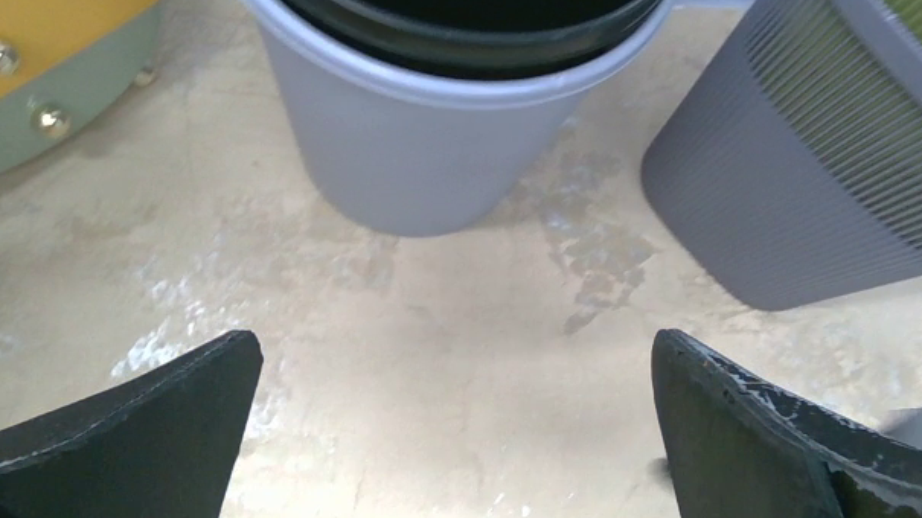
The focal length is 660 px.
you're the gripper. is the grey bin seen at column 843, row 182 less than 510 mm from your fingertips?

Yes

